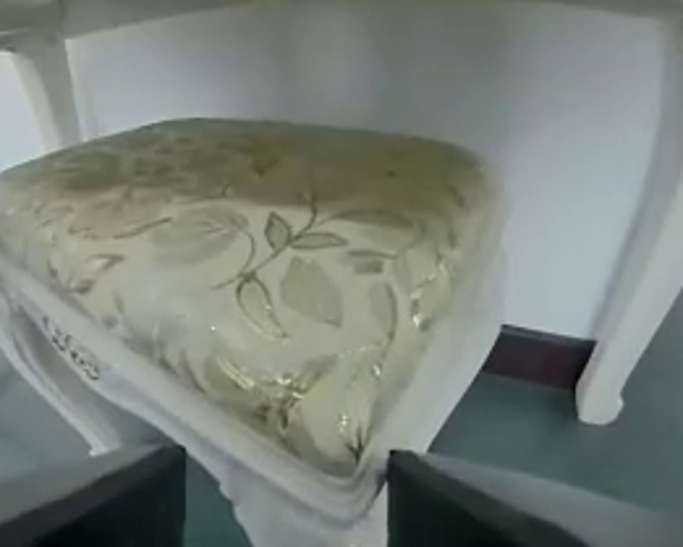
Say the depth of point column 438, row 66. Round it.
44cm
Judging from the image, how far is point column 550, row 137 from point column 550, row 270? Round it.
19cm
Do you think point column 550, row 137 or point column 563, row 32 is closer to the camera?
point column 563, row 32
Measure how far point column 218, row 6 and point column 621, row 252 are from each other. Round it.
60cm
Who's farther from the camera here, point column 218, row 6 or point column 550, row 270?
point column 550, row 270
How far back from the lens is point column 621, row 252? Round it.
49cm
Tell me how far into the scene point column 616, row 485 sits, measured from the camera. Round it.
47cm
